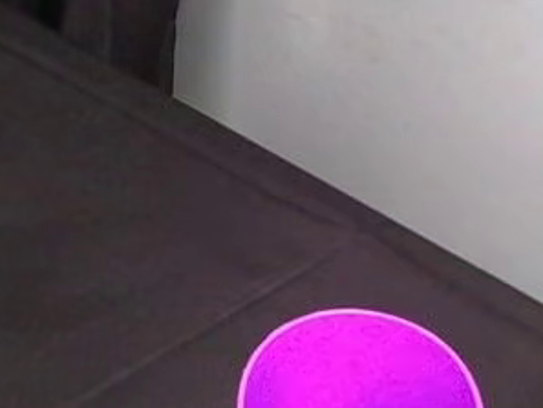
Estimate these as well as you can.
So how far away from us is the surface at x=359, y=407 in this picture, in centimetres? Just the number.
18.7

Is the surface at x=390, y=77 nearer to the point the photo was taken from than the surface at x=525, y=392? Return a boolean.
false

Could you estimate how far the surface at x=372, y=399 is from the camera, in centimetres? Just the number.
18.5

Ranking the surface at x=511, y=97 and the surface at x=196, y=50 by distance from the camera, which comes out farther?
surface at x=196, y=50

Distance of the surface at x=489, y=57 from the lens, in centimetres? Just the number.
70.9

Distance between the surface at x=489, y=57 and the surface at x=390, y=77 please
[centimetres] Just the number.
12.7

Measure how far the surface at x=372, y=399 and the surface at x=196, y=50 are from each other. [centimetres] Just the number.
90.4

